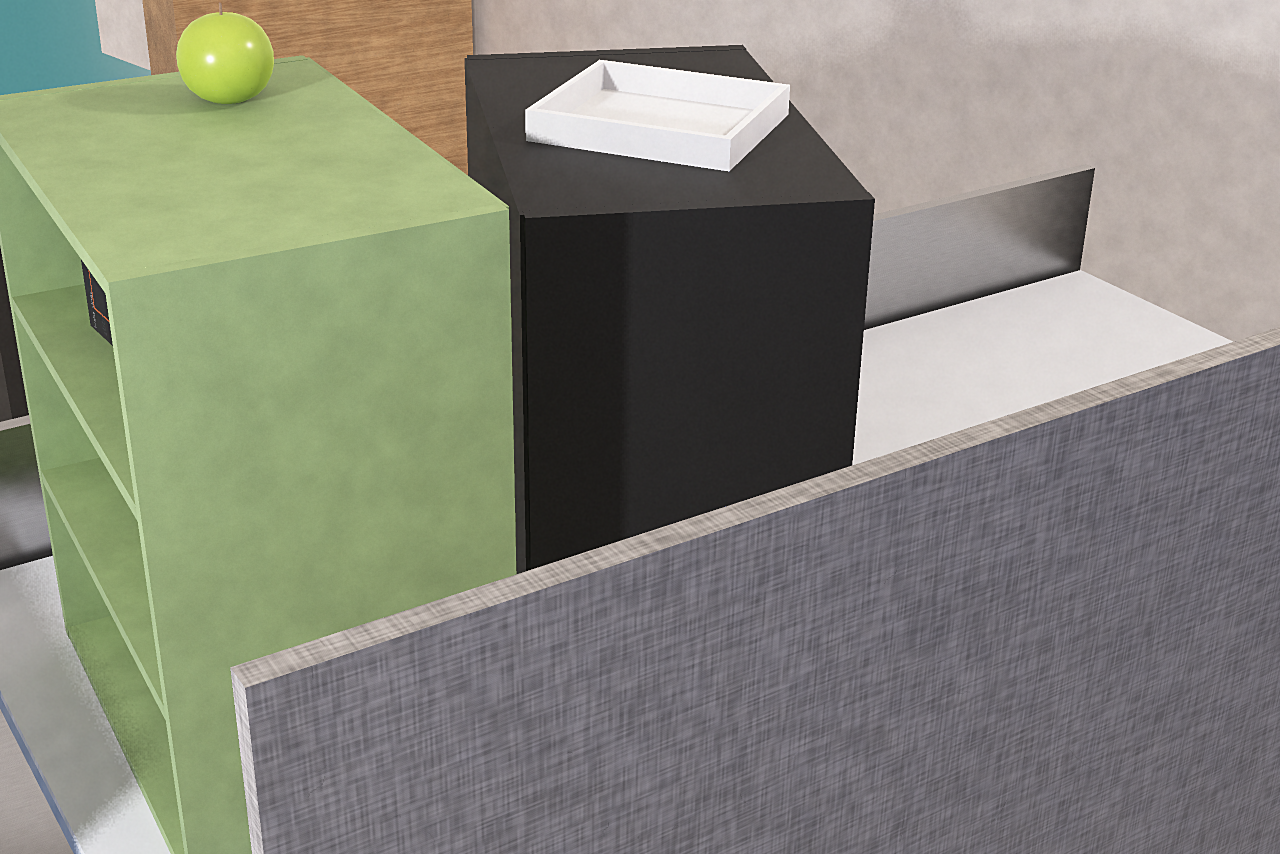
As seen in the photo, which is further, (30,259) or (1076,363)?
(1076,363)

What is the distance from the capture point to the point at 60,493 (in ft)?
5.455

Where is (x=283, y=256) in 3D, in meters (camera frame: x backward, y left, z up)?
(-1.244, 0.255, 0.122)

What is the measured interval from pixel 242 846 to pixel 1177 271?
268.7 centimetres

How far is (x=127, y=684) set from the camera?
170.5 cm

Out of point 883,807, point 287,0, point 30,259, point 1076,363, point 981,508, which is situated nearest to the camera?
point 981,508

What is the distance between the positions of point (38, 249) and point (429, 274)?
1.631 feet

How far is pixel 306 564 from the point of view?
1366mm

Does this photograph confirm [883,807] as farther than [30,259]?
No

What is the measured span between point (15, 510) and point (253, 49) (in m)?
0.675

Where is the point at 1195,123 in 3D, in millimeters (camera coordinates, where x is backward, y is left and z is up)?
(-3475, -1110, 606)

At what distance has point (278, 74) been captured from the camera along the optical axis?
1614 millimetres

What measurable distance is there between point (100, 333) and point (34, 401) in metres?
0.172

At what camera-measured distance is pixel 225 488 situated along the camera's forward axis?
130.1cm

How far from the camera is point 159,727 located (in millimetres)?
1647

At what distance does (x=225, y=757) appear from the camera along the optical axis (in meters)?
1.407

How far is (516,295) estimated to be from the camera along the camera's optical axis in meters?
1.519

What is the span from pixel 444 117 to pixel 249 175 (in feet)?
11.736

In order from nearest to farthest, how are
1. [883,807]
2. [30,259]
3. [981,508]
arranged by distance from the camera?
[981,508] < [883,807] < [30,259]

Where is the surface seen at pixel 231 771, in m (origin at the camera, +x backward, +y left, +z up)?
(-1.416, 0.332, -0.280)

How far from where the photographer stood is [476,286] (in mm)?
1335

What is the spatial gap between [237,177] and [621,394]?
38.2 centimetres

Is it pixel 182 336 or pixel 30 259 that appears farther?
pixel 30 259
